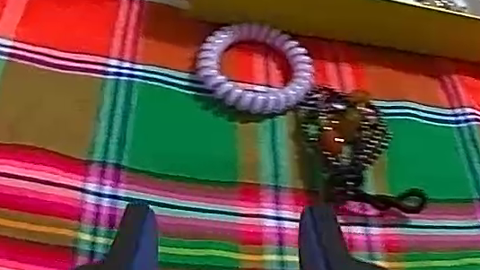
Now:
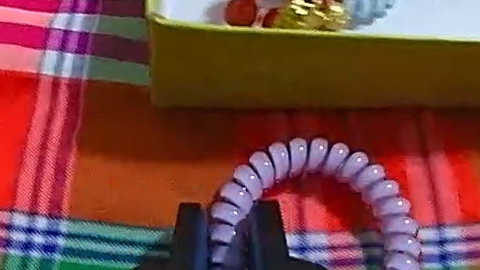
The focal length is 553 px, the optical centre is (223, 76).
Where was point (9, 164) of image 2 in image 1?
[104, 34]
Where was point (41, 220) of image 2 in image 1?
[126, 63]
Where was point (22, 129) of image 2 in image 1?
[111, 19]
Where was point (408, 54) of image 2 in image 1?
out of view
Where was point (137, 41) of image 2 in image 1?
out of view
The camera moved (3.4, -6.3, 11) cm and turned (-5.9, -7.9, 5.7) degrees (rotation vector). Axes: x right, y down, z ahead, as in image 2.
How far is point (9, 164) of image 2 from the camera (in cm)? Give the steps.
Match in image 1: (104, 34)
Lens distortion: too large to triangulate
Estimated depth ≈ 13.4 cm
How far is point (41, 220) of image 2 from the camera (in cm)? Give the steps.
Match in image 1: (126, 63)
Lens distortion: too large to triangulate
Estimated depth ≈ 12.6 cm
